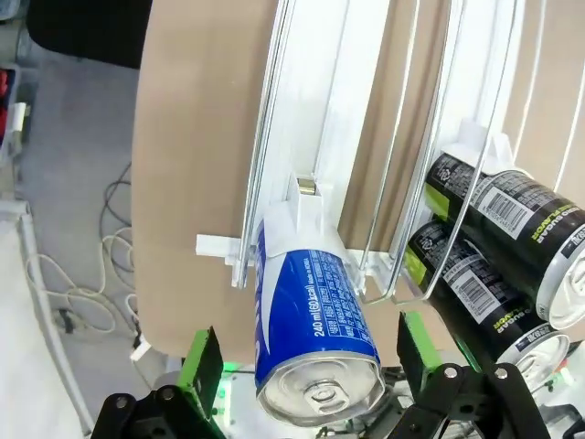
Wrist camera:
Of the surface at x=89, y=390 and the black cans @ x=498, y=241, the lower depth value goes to the black cans @ x=498, y=241.
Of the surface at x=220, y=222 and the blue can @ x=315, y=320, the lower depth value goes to the blue can @ x=315, y=320.
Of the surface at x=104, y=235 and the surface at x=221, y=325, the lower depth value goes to the surface at x=221, y=325.
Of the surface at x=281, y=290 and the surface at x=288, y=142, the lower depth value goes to the surface at x=281, y=290.
